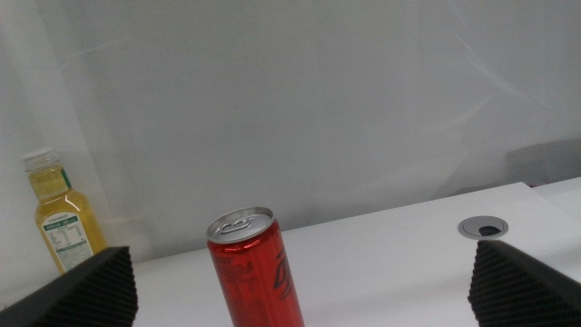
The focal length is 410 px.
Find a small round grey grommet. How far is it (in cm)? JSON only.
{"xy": [481, 227], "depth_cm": 51.1}
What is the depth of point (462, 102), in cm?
60.1
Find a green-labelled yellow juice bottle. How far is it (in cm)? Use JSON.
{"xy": [67, 223], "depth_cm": 53.9}
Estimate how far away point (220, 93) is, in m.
0.569
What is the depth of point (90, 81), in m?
0.555
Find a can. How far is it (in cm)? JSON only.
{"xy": [245, 237], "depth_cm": 29.4}
